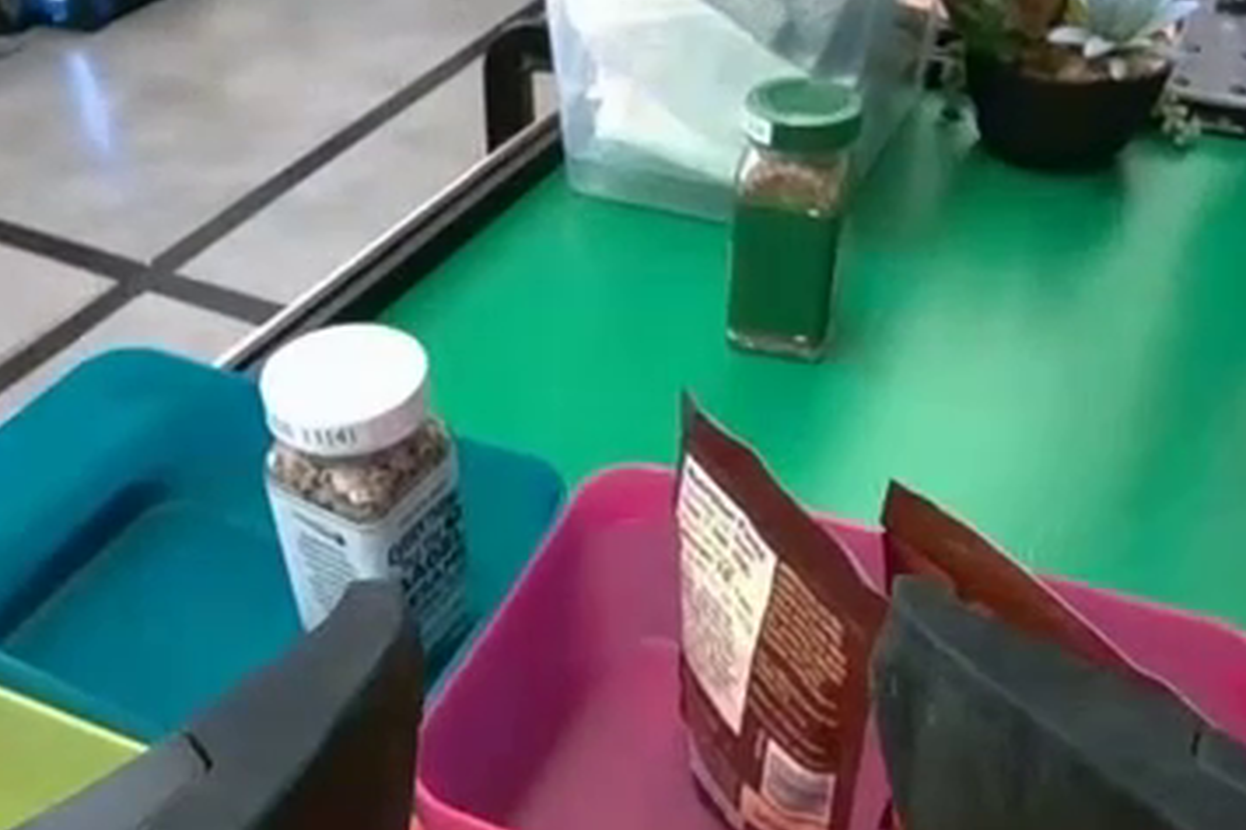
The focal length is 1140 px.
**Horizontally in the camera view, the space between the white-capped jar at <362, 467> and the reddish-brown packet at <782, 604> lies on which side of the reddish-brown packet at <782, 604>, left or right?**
Left.

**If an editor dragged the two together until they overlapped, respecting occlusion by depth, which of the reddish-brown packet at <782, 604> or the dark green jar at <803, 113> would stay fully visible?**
The reddish-brown packet.

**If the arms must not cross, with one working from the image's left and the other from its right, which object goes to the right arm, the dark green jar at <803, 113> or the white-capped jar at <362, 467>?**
The dark green jar.

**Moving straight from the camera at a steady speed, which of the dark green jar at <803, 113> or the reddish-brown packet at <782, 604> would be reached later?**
The dark green jar.

